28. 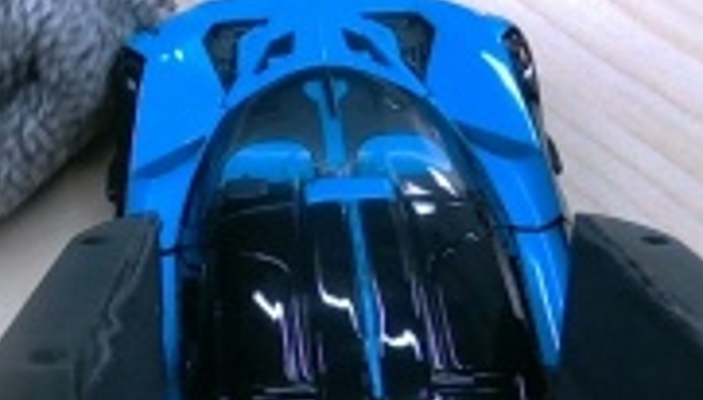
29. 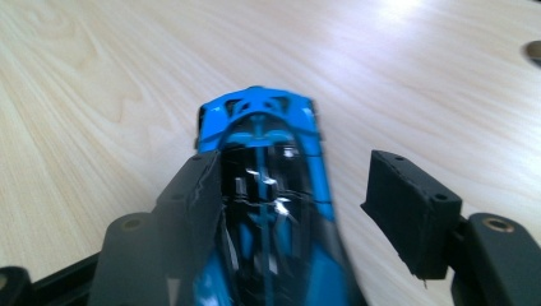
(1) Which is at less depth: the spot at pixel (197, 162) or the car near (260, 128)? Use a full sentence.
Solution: Between the spot at pixel (197, 162) and the car near (260, 128), the one that comes first in depth is the spot at pixel (197, 162).
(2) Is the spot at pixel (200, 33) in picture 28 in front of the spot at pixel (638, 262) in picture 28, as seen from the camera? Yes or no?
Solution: no
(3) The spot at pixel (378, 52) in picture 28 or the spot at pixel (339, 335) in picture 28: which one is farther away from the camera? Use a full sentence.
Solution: When the spot at pixel (378, 52) in picture 28 and the spot at pixel (339, 335) in picture 28 are compared by camera distance, the farther is the spot at pixel (378, 52) in picture 28.
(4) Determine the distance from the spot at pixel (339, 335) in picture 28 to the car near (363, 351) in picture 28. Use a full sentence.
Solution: The actual distance between the spot at pixel (339, 335) in picture 28 and the car near (363, 351) in picture 28 is close to 0.3 cm.
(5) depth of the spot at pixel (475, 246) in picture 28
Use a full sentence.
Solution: The spot at pixel (475, 246) in picture 28 sits 9.0 cm from the camera.
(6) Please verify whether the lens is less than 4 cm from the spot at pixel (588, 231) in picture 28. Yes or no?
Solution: no
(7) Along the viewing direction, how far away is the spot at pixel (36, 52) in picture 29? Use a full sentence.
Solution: The distance from the camera to the spot at pixel (36, 52) in picture 29 is 23.5 cm.
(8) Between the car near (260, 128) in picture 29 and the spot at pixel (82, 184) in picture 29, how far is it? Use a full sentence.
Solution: The spot at pixel (82, 184) in picture 29 and the car near (260, 128) in picture 29 sit about 10.7 cm from each other.
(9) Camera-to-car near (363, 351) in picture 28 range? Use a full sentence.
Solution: From where the picture was taken, the car near (363, 351) in picture 28 is about 8.1 cm away.
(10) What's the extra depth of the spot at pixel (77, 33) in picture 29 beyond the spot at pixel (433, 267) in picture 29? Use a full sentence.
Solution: Behind the spot at pixel (433, 267) in picture 29, at a greater camera distance, sits the spot at pixel (77, 33) in picture 29, by 18.6 cm.
